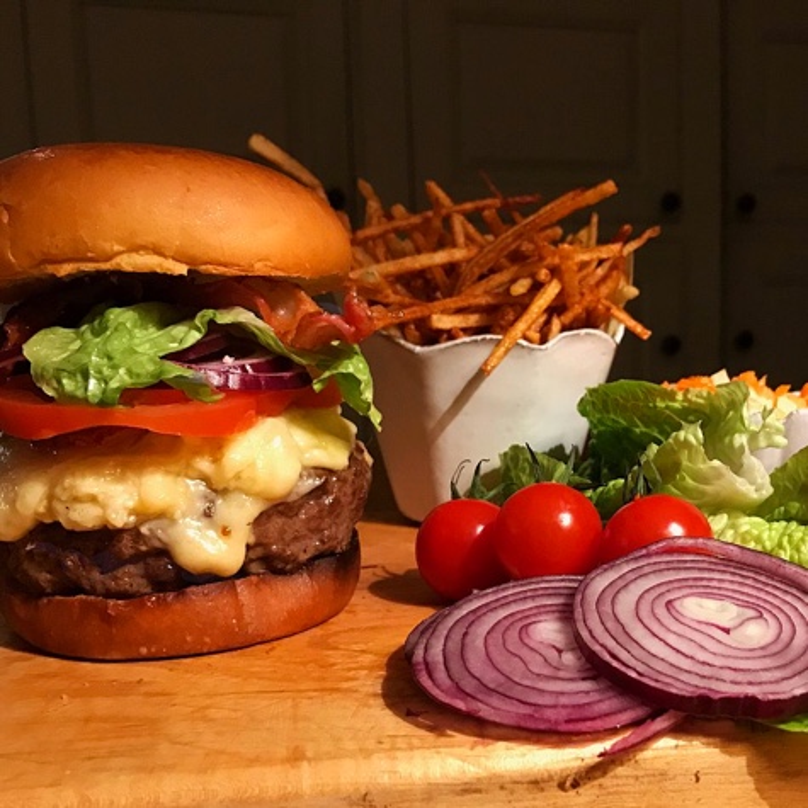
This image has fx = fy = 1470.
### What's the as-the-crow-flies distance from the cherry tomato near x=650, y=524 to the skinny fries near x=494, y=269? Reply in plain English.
As the crow flies, the cherry tomato near x=650, y=524 to the skinny fries near x=494, y=269 is 140 mm.

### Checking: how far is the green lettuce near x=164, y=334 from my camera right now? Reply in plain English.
The distance between the lens and the green lettuce near x=164, y=334 is 432 mm.

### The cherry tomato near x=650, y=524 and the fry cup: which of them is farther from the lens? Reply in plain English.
Comparing how far the cherry tomato near x=650, y=524 and the fry cup are from the camera, the farther is the fry cup.

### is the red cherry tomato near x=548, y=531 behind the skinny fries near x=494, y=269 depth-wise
No.

